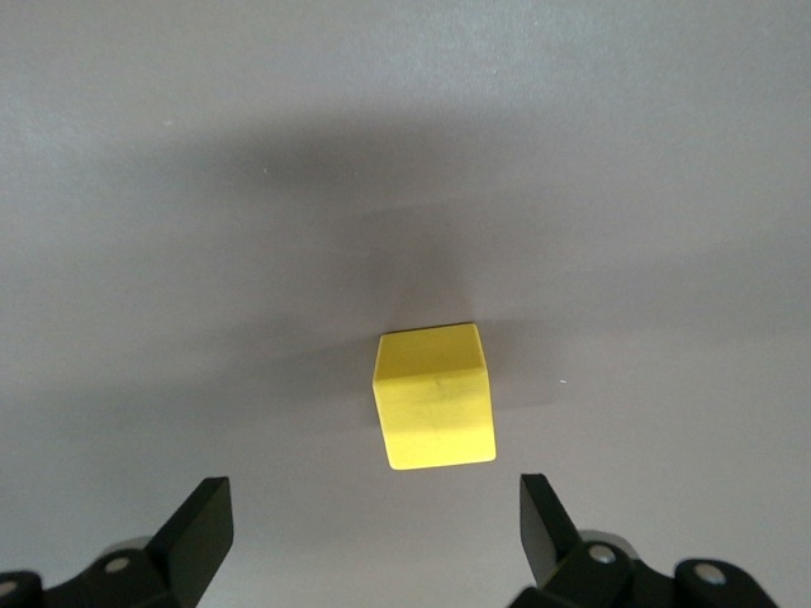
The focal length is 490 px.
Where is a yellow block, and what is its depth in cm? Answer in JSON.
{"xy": [435, 397], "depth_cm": 20.5}
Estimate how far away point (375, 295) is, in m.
0.242
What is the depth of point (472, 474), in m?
0.280
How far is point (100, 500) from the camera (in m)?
0.297
